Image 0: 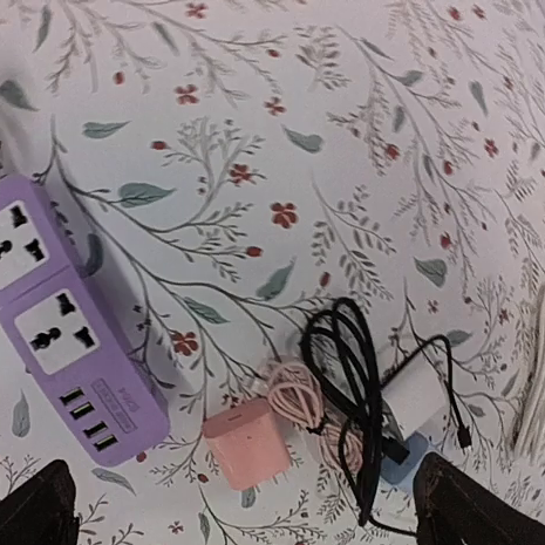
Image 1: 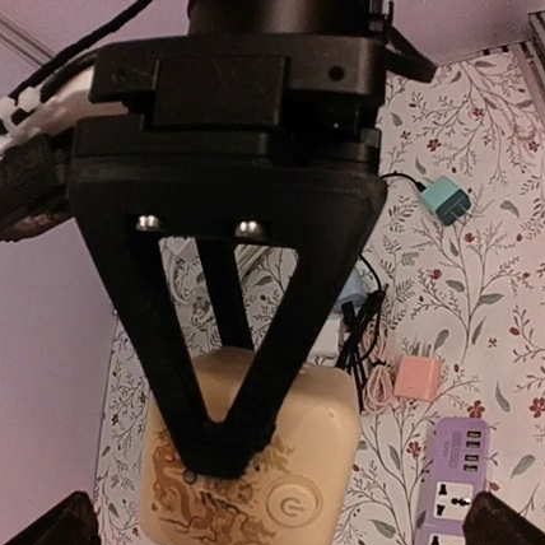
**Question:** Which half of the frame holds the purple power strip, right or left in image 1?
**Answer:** Right.

